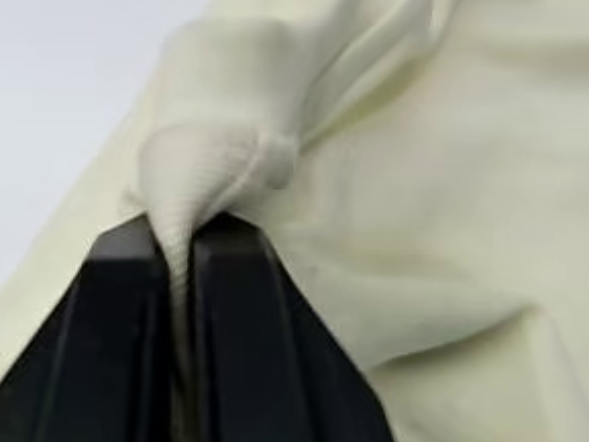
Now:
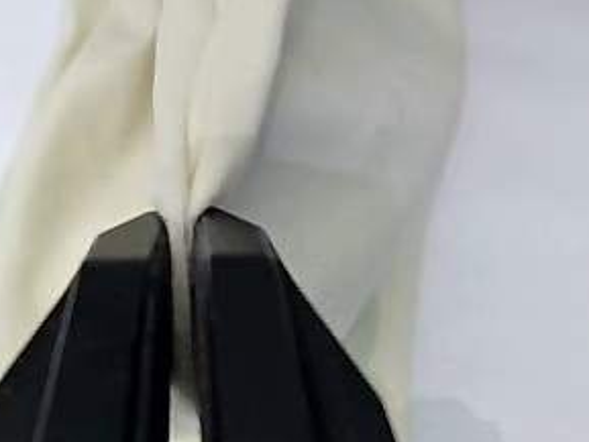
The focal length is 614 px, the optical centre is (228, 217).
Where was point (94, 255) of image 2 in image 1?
on the gripper
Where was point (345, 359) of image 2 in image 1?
on the gripper
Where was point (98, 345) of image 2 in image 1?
on the gripper
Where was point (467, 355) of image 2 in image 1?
out of view
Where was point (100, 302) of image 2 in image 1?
on the gripper
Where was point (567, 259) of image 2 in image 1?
out of view
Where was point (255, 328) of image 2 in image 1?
on the gripper
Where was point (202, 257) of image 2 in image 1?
on the gripper
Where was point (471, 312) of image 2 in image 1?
out of view
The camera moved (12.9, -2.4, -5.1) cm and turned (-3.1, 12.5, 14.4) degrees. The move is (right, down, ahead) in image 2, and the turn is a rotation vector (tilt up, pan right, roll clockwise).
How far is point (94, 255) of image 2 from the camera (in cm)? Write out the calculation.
Same point in image 1: it moves with the camera, so can't triangulate
Depth by eye ≈ 7.8 cm
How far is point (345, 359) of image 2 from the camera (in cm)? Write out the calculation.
Same point in image 1: it moves with the camera, so can't triangulate
Depth by eye ≈ 6.5 cm
